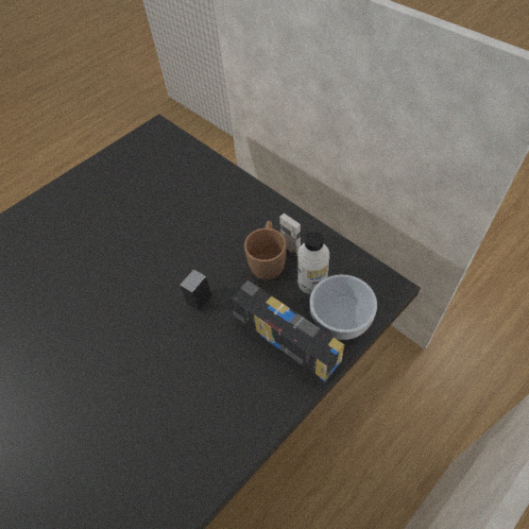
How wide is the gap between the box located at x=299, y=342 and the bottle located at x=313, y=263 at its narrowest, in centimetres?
7 cm
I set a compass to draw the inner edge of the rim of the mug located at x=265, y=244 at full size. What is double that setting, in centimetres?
7 cm
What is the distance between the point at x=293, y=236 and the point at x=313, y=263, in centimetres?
10 cm
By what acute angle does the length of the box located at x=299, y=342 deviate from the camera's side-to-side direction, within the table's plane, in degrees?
39 degrees
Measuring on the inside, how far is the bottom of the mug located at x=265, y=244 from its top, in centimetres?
6 cm
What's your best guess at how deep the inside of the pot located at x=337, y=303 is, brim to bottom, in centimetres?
5 cm
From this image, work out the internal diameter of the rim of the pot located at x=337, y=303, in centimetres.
10 cm
